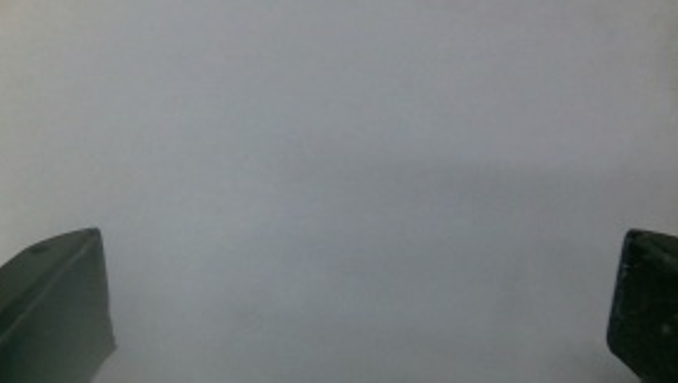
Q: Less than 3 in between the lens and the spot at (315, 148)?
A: Nope
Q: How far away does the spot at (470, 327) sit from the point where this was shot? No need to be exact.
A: 5 in or so.
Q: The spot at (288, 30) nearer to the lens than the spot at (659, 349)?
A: Nope
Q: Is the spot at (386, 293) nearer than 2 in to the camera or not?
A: Nope
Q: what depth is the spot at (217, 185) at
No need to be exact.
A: 6 in or so.
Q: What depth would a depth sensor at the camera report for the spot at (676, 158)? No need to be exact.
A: 6 in from the camera.
